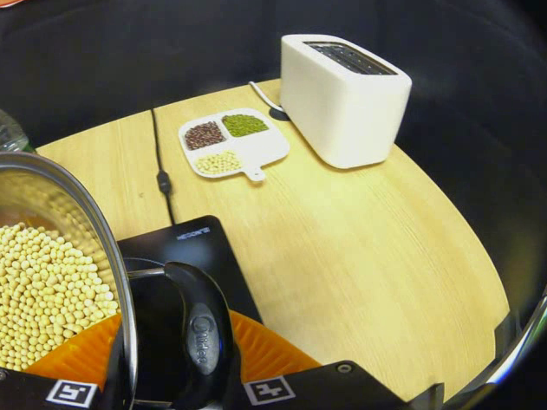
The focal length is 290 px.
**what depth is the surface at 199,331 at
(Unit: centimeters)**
11.4 centimeters

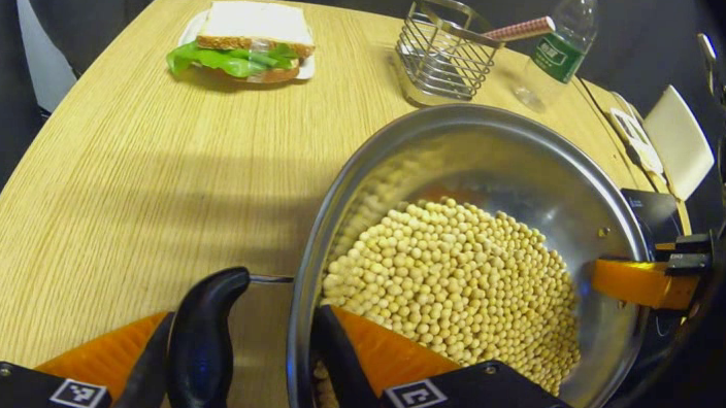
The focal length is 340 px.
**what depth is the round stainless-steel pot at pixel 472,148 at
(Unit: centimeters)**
21.0 centimeters

